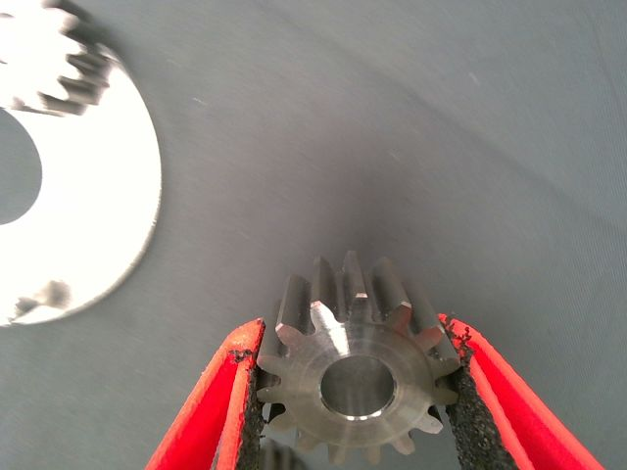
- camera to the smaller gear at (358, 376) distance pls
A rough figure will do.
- 8 cm
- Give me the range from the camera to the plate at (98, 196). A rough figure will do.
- 16 cm
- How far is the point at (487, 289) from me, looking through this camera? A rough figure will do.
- 19 cm
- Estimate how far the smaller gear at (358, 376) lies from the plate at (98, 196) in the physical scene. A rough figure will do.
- 14 cm
